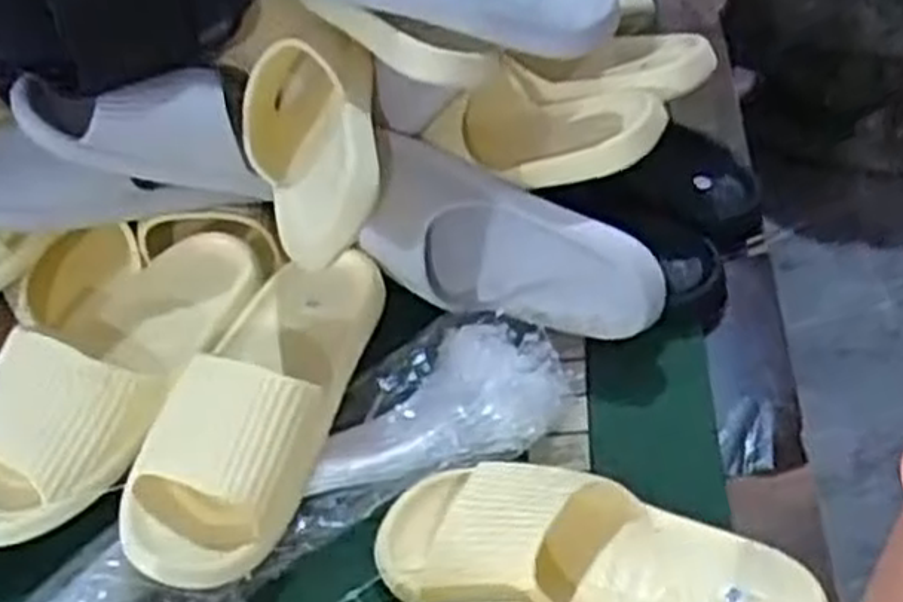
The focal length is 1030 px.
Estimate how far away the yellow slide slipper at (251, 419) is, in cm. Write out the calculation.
Opposite edges: (349, 250), (178, 590)
True span across the line of sight: about 24.3 cm
Apparent span = sqrt((349 - 178)^2 + (590 - 250)^2) = 381 px
Depth = focal length * true span / apparent span = 1030 * 24.3 / 381 = 65.7 cm
